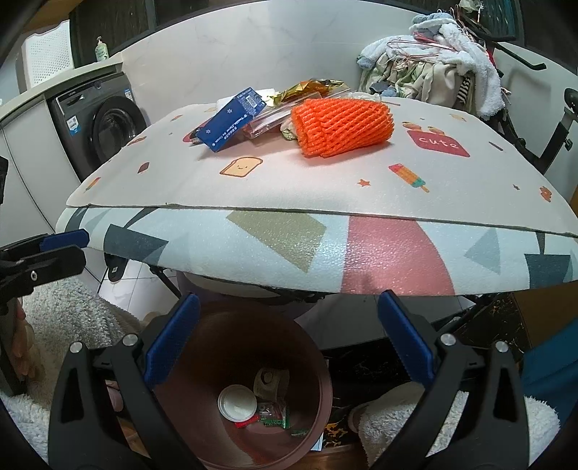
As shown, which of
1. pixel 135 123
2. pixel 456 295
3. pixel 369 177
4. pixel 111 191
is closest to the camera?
pixel 456 295

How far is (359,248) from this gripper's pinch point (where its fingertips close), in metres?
0.060

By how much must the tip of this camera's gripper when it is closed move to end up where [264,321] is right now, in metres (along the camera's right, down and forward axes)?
(-0.038, 0.095, 0.175)

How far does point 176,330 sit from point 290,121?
0.256 meters

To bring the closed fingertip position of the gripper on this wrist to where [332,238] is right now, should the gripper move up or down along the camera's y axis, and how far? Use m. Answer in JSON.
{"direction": "up", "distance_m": 0.031}

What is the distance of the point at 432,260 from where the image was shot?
13.7 cm

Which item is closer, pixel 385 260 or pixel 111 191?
pixel 385 260

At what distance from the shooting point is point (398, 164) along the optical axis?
8.61 inches

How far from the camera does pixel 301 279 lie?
5.87 inches

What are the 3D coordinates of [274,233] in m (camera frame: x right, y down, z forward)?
(-0.011, 0.001, 0.172)

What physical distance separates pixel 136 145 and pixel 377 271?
22.14 inches

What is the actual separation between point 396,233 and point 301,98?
0.228 m

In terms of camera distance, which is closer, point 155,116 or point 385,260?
point 385,260

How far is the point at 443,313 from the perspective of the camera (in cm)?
54.1

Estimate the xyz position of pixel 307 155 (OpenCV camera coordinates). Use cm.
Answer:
(2.1, -8.9, 24.9)

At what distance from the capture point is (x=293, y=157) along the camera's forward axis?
248mm

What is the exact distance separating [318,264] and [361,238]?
0.037m

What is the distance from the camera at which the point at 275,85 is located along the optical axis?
1.043 meters

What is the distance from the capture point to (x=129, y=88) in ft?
2.847

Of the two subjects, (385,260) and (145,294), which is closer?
(385,260)

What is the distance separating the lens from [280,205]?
0.190 m

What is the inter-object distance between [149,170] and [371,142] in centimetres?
32.7

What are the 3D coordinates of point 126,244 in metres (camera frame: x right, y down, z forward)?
(-0.173, 0.014, 0.190)

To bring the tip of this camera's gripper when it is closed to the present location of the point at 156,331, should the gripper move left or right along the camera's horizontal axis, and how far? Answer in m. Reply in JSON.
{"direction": "left", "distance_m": 0.055}

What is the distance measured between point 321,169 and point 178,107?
1.283 metres

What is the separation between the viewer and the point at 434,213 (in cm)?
16.2

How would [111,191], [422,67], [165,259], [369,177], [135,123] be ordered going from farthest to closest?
[135,123] → [422,67] → [111,191] → [369,177] → [165,259]
